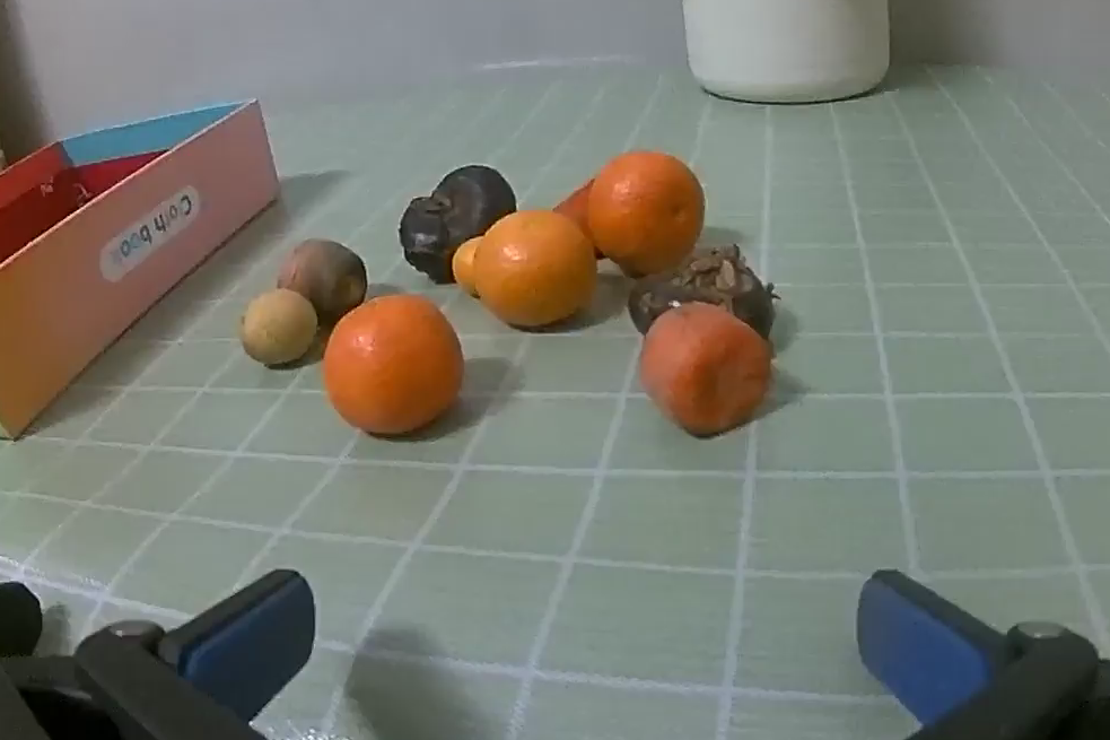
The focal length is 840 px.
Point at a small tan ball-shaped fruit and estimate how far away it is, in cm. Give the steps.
Pixel: (280, 324)
Opposite edges: (261, 363), (296, 293)
Size in pixels = √((296 − 261)² + (363 − 293)²) = 78 px
Real size ≈ 2.7 cm
Distance = focal length × real size / size in pixels = 840 × 2.7 / 78 = 29.1 cm
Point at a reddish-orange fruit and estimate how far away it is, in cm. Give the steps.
Pixel: (393, 365)
Opposite edges: (330, 402), (452, 329)
Size in pixels = √((452 − 330)² + (402 − 329)²) = 142 px
Real size ≈ 4.0 cm
Distance = focal length × real size / size in pixels = 840 × 4.0 / 142 = 23.7 cm
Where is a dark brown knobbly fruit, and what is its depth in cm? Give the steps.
Pixel: (719, 279)
Opposite edges: (633, 288), (774, 292)
Size in pixels = √((774 − 633)² + (292 − 288)²) = 141 px
Real size ≈ 4.2 cm
Distance = focal length × real size / size in pixels = 840 × 4.2 / 141 = 25.0 cm
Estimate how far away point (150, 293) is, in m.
0.342
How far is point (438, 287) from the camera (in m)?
0.319
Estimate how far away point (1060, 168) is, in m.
0.354
